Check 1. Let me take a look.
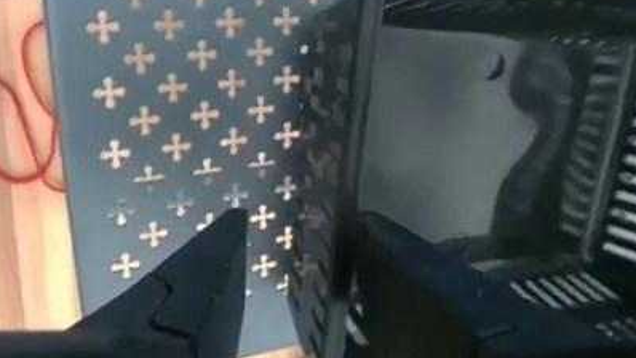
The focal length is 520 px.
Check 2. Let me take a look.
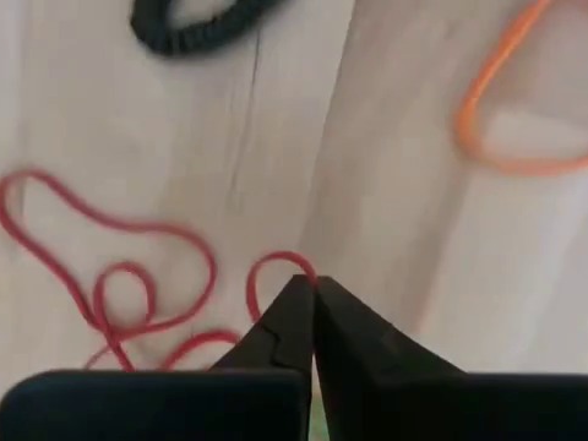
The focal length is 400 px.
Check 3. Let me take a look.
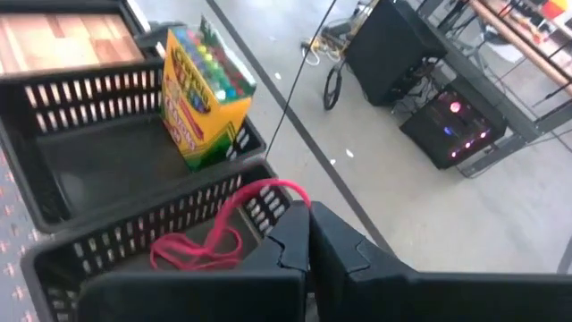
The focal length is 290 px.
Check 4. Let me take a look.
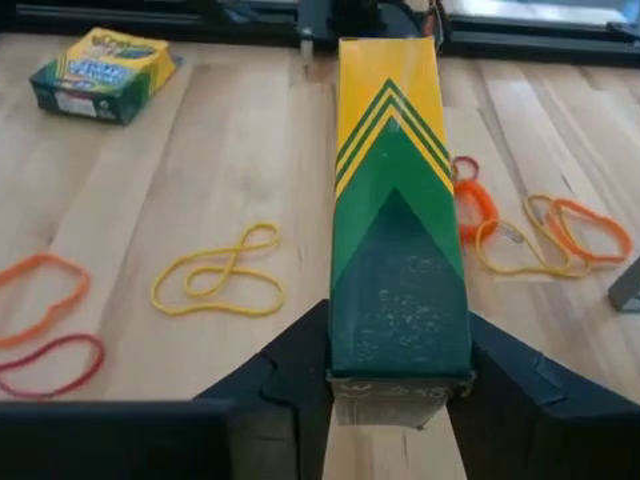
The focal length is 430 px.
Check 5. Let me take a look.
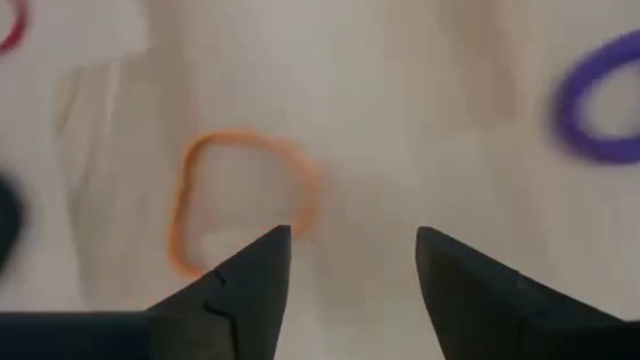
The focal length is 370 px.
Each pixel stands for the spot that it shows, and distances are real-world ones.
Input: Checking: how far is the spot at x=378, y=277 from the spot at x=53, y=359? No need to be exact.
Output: 12 cm.
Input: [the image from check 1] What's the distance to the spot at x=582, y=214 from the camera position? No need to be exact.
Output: 20 cm.
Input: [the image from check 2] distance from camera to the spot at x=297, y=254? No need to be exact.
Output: 14 cm.
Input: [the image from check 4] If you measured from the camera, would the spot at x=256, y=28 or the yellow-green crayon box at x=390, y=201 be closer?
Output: The yellow-green crayon box at x=390, y=201.
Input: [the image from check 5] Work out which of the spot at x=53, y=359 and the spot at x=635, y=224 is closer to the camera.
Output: The spot at x=53, y=359.
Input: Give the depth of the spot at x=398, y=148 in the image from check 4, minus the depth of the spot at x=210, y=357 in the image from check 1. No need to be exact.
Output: 3 cm.
